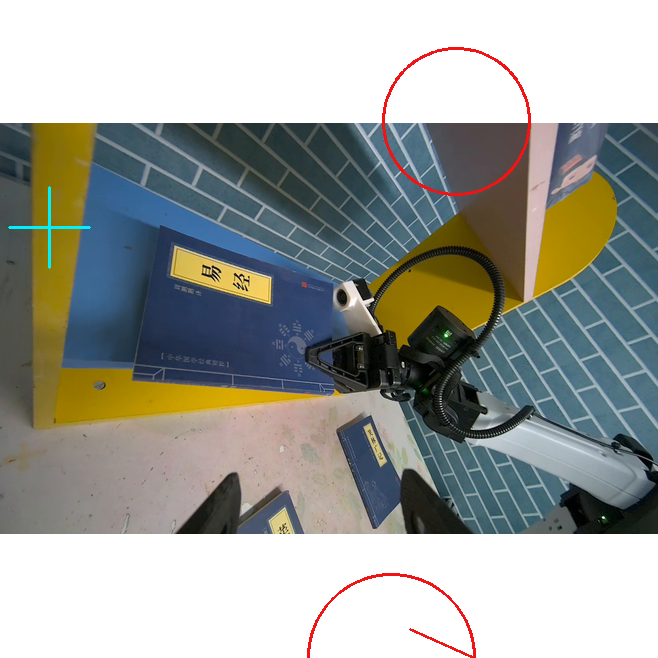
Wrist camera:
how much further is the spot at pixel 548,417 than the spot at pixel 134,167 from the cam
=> 10.5 in
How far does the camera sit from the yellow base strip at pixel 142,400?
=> 11.1 in
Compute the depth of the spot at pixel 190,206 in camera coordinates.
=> 16.7 in
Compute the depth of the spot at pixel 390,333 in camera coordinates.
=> 10.4 in
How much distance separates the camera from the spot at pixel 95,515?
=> 8.8 in
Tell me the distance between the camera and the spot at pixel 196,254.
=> 8.3 in
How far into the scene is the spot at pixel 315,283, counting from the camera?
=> 11.3 in
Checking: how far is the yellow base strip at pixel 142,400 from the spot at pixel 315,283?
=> 9.8 in
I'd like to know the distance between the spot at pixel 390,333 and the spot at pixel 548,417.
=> 26.1 in
